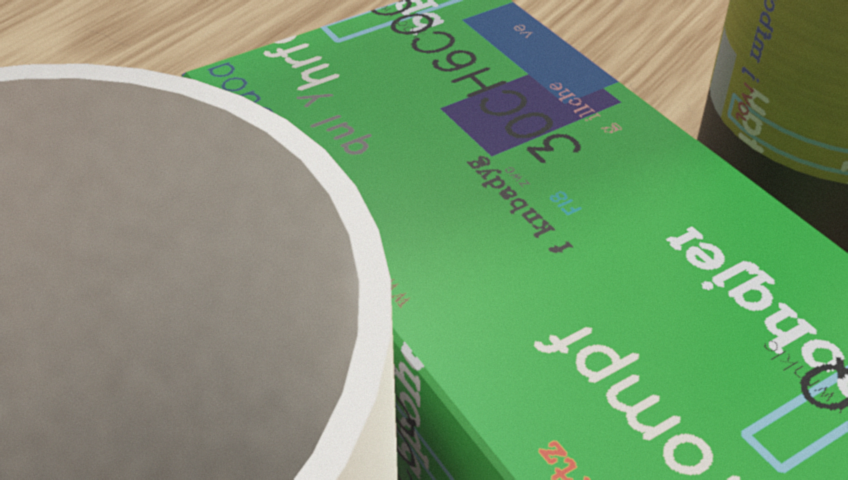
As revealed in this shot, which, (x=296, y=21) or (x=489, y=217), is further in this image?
(x=296, y=21)

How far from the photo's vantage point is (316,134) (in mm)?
166

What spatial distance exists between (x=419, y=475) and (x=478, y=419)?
2.7 centimetres

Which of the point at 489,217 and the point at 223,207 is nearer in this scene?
the point at 223,207

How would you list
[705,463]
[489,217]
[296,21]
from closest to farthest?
1. [705,463]
2. [489,217]
3. [296,21]

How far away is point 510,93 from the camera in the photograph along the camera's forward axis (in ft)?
0.571

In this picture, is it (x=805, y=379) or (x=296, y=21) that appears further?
(x=296, y=21)

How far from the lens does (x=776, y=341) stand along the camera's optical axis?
13.4 cm

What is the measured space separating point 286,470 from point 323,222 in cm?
7.2

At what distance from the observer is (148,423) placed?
173 millimetres

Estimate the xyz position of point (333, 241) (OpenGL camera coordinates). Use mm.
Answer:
(-10, 0, -113)

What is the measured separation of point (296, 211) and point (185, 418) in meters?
0.067

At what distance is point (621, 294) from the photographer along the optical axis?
14.0 centimetres

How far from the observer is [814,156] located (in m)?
0.213

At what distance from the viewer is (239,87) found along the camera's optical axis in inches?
6.91

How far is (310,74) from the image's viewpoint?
178 mm

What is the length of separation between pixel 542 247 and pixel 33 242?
0.236 feet

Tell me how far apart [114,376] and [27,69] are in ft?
0.190

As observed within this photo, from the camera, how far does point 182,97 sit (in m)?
0.121

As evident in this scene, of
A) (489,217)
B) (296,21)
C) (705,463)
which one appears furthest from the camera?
(296,21)

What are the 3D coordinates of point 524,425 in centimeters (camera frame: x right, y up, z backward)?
(1.2, -2.3, -12.5)

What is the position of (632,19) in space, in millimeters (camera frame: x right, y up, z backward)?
(69, 73, -335)

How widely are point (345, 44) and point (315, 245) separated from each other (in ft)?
0.246
